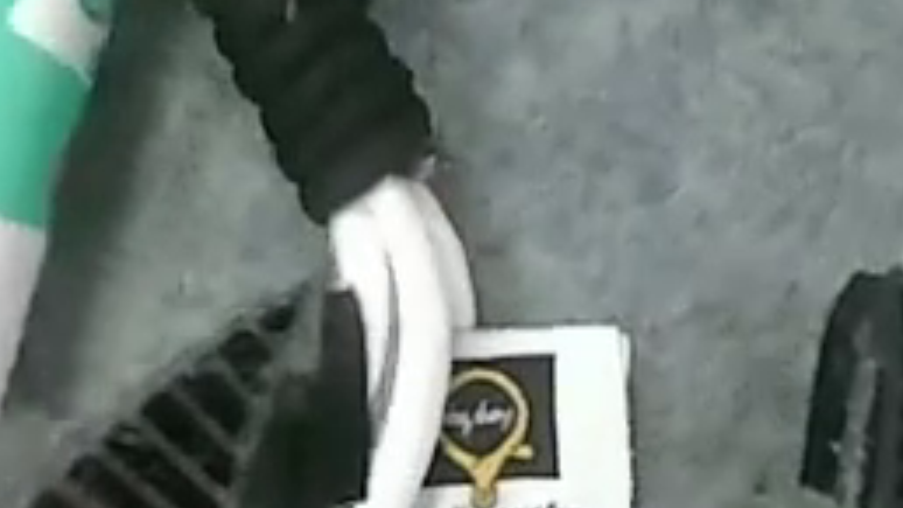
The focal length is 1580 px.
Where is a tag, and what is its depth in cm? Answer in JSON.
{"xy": [523, 506], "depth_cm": 17.5}
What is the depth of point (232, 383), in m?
0.116
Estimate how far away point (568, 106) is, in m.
0.183
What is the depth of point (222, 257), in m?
0.180
